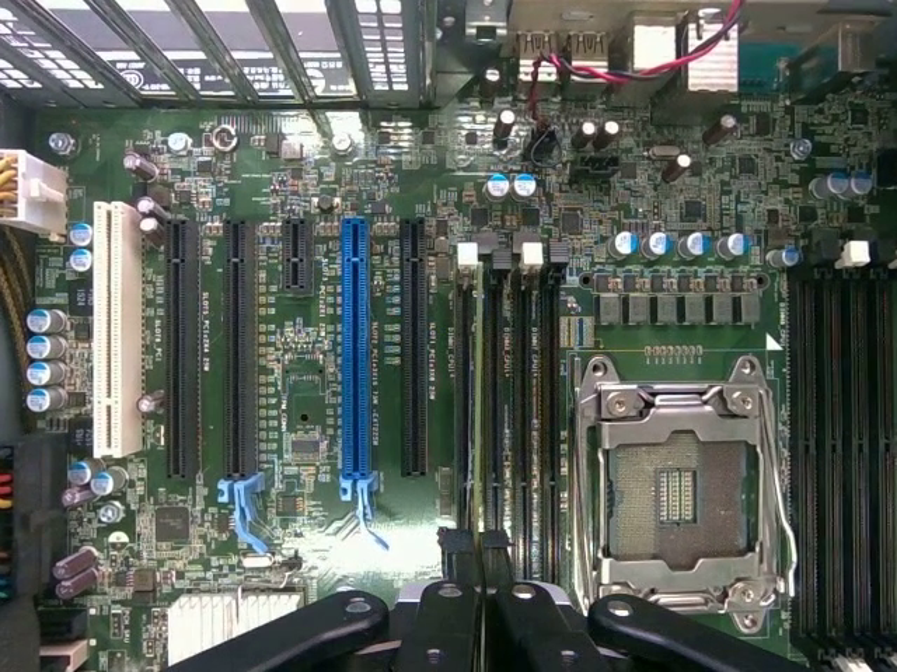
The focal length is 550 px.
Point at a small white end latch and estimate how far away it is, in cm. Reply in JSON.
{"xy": [467, 252], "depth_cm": 18.4}
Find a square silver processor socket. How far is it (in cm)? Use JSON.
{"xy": [683, 483], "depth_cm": 20.1}
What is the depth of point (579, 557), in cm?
20.1
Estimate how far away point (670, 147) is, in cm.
20.4
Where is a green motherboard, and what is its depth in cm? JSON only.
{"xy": [302, 380], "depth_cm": 19.9}
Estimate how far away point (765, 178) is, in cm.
20.7
